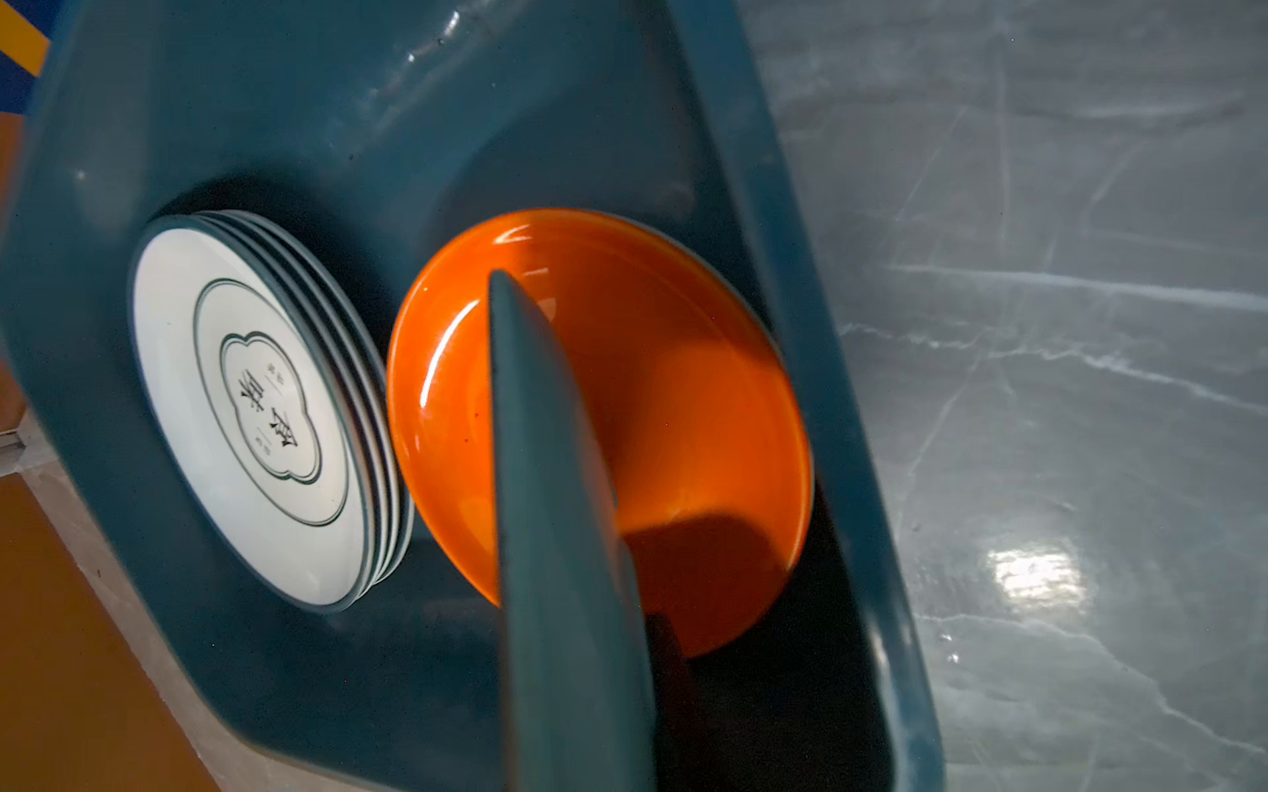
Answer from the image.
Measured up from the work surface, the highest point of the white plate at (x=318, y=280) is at 3 cm.
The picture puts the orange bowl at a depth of 13 cm.
